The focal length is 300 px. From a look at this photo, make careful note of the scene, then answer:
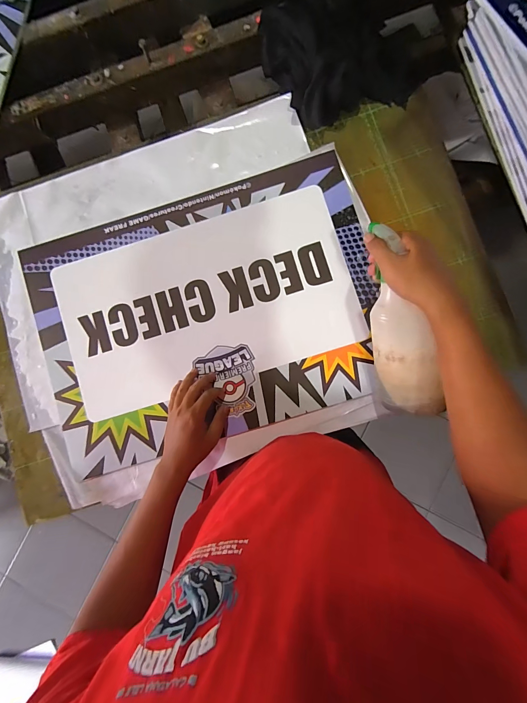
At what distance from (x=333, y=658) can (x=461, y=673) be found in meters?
0.069

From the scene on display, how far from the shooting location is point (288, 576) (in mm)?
221

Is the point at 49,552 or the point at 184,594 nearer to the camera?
the point at 184,594

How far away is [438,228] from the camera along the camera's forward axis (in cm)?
51.0

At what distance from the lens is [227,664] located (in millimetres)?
174

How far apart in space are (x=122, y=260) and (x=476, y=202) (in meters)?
1.288

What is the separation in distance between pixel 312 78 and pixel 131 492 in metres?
0.738

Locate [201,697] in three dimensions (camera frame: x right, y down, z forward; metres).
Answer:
(-0.034, 0.188, 0.163)

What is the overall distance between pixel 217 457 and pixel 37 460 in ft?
1.008

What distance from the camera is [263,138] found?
0.533m

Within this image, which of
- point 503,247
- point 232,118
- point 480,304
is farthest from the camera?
point 503,247

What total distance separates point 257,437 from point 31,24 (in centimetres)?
81.9

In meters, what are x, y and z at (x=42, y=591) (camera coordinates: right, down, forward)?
(-1.066, 1.158, 1.446)

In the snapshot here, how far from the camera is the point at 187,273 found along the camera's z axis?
1.706ft

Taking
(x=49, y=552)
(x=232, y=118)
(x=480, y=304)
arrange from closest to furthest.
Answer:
(x=480, y=304)
(x=232, y=118)
(x=49, y=552)

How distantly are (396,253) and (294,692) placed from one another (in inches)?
14.63

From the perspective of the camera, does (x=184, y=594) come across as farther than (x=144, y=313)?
No

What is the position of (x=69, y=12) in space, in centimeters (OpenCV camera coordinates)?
(-34.2, -59.8, 52.8)

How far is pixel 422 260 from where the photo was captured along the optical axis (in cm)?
32.4

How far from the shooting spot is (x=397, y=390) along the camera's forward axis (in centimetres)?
41.5

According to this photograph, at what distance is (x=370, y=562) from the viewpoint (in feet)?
0.749

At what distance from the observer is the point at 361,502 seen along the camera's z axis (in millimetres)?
297
